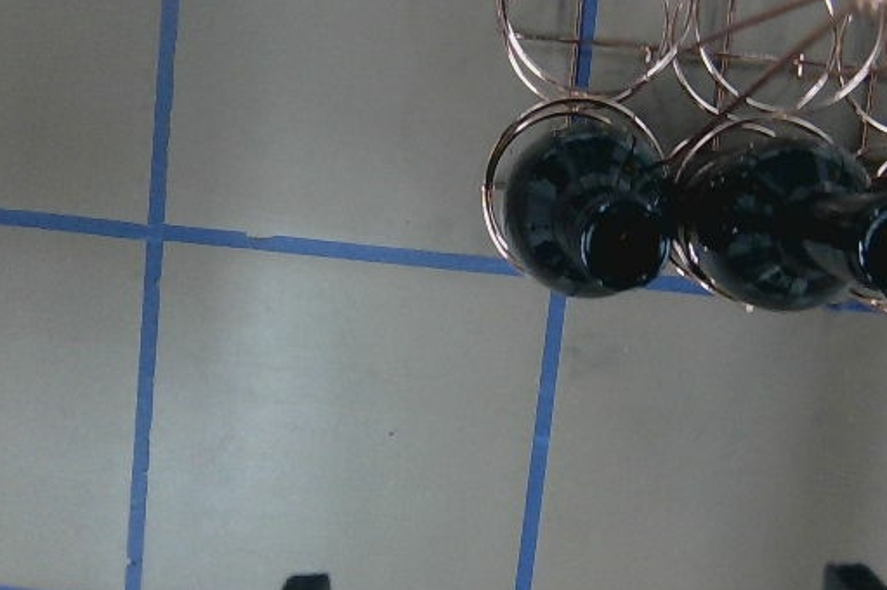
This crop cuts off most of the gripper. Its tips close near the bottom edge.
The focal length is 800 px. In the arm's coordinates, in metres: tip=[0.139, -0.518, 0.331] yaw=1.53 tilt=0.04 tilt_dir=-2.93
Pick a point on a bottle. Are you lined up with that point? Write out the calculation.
Bottle: pixel (587, 219)
Where the gripper would land: (540, 357)
Gap right in the image ≈ 0.009 m
Gap up in the image ≈ 0.075 m
Image right, in the arm's axes = (cos(yaw), sin(yaw)) = (cos(1.53), sin(1.53)) = (0.041, 0.999)
Image up, in the arm's axes = (-sin(yaw), cos(yaw)) = (-0.999, 0.041)
Move = gap right * image right + gap up * image up = 0.009 * (0.041, 0.999) + 0.075 * (-0.999, 0.041) = (-0.075, 0.012) m
Goal = tip + move = (0.139, -0.518) + (-0.075, 0.012) = (0.064, -0.506) m
Length of the move = sqrt((-0.075)^2 + 0.012^2) = 0.076 m
Lined up (within 0.02 m)? 0.076 >= 0.02, so no
